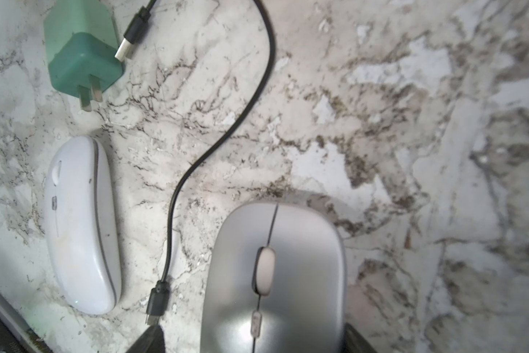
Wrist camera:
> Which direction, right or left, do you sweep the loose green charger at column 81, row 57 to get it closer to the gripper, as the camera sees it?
right
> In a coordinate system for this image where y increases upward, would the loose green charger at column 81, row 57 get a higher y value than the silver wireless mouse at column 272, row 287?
yes
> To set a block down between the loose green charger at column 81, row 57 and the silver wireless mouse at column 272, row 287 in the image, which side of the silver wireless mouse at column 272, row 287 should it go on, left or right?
left
